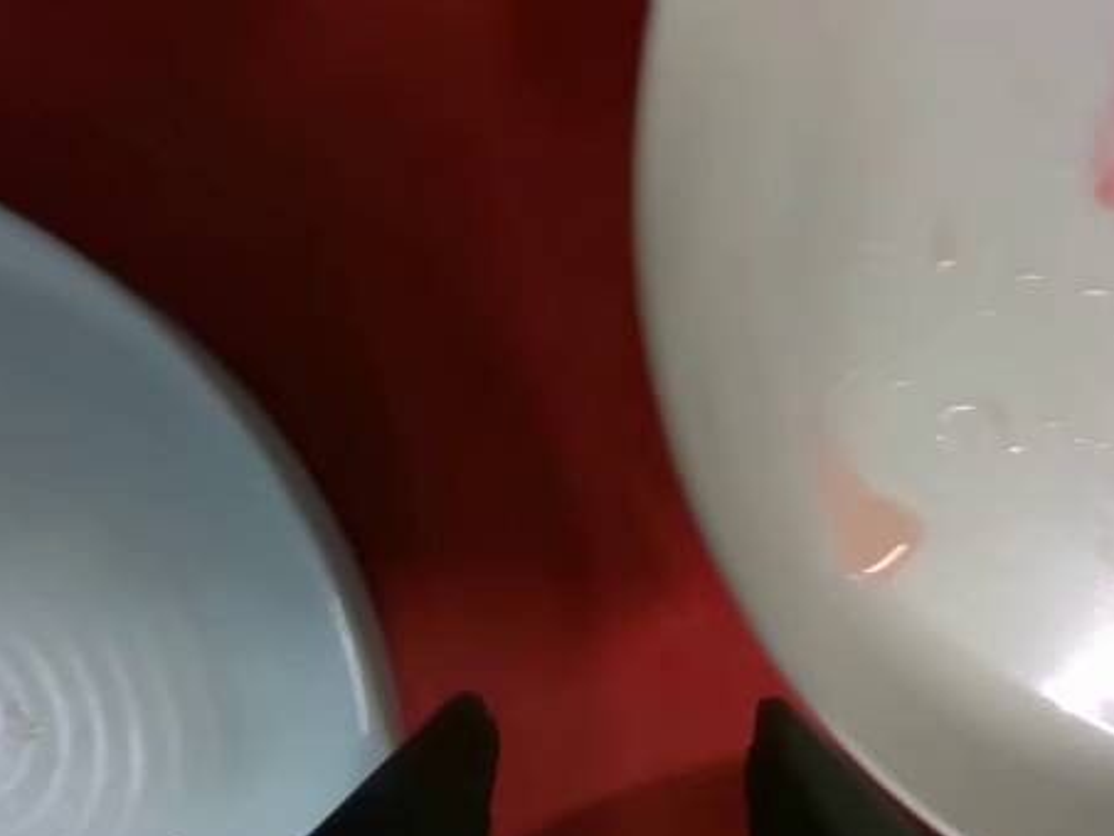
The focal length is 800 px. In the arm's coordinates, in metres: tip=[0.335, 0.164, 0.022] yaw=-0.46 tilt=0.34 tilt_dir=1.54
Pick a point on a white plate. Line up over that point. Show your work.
White plate: at (131, 723)
Where the gripper would land: (640, 645)
Gap right in the picture ≈ -0.088 m
Gap up in the picture ≈ -0.019 m
Picture right, in the arm's axes = (cos(yaw), sin(yaw)) = (cos(-0.46), sin(-0.46)) = (0.896, -0.444)
Picture up, in the arm's axes = (-sin(yaw), cos(yaw)) = (0.444, 0.896)
Move = gap right × picture right + gap up × picture up = -0.088 × (0.896, -0.444) + (-0.019) × (0.444, 0.896) = (-0.087, 0.022) m
Target = tip + move = (0.335, 0.164) + (-0.087, 0.022) = (0.248, 0.186) m
Distance to move = √((-0.087)² + 0.022²) = 0.090 m
Lined up already (within 0.02 m)? 0.090 ≥ 0.02, so no
